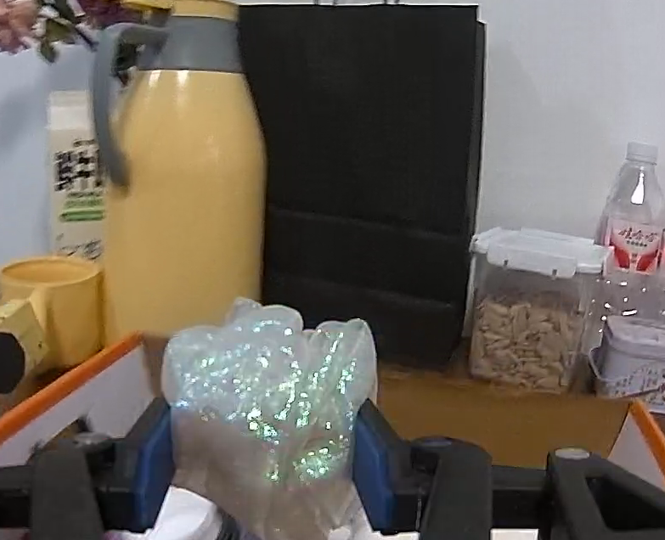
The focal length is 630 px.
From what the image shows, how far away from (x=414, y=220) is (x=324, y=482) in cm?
44.1

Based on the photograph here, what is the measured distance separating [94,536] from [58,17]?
68.3 centimetres

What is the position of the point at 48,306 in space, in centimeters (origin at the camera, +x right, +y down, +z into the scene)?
(-22.3, 2.9, 46.3)

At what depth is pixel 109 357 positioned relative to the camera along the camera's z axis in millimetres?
362

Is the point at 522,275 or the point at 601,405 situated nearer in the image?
the point at 601,405

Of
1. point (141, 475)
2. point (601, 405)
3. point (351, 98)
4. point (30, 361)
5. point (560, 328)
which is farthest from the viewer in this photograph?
point (351, 98)

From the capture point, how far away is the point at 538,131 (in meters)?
0.611

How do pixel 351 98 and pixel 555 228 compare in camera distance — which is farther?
pixel 555 228

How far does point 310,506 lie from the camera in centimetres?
13.3

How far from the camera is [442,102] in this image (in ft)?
1.728

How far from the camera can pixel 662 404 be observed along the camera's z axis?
0.494 metres

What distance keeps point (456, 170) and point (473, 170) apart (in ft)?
0.065

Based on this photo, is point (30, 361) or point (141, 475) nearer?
point (141, 475)

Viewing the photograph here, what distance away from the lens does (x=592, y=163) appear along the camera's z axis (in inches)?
23.61

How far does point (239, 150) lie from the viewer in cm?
49.1

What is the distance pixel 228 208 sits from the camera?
0.494 metres

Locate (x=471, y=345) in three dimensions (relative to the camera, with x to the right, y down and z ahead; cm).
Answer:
(12.6, 6.8, 55.8)

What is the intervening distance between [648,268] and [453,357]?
21.0 cm

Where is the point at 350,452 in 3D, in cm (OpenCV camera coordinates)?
(0.4, 3.9, 13.2)

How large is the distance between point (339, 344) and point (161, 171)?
0.362m

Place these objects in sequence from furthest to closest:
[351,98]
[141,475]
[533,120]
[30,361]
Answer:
1. [533,120]
2. [351,98]
3. [30,361]
4. [141,475]

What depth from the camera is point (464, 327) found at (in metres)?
0.592
